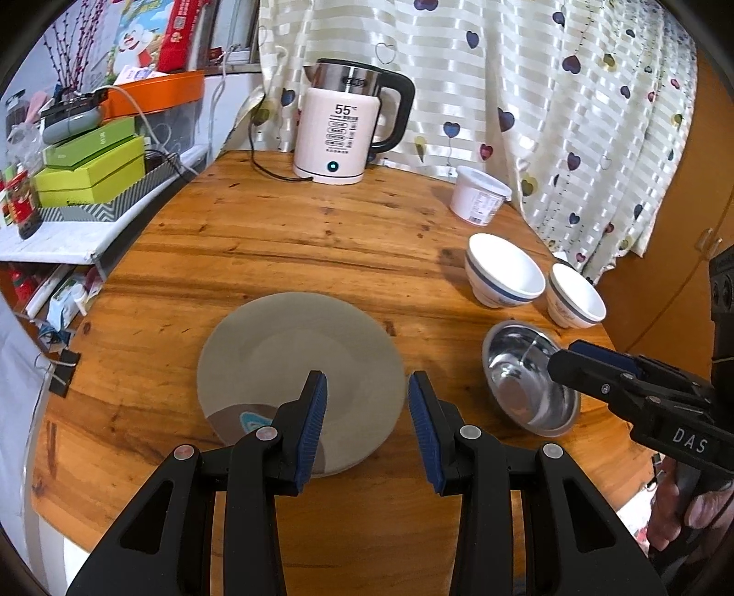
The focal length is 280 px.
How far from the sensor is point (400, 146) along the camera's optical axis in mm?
599

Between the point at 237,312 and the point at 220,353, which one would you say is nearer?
the point at 220,353

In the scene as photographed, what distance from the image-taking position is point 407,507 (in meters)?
0.165

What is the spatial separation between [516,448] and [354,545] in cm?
14.6

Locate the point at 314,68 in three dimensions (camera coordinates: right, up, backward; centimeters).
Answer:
(-8.6, 41.1, -35.0)

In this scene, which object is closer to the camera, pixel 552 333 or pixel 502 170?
pixel 552 333

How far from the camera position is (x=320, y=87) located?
14.52 inches

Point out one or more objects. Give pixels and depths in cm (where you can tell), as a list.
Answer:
- white lidded tub [480, 197]: 45.6 cm
- round wooden table [321, 239]: 35.7 cm
- heart-print curtain [551, 92]
- cream electric kettle [340, 138]: 42.4 cm

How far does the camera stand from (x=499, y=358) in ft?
0.878

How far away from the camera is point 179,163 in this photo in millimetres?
441

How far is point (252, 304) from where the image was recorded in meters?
0.219

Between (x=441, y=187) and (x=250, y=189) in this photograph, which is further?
(x=441, y=187)

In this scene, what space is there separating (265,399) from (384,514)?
119mm

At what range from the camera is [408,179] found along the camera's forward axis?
1.981 ft

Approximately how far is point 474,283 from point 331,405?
217mm

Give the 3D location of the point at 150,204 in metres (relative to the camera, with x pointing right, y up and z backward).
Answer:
(-0.399, 0.191, -0.387)

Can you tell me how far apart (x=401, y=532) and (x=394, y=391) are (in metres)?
0.108

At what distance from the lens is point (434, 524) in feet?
0.516
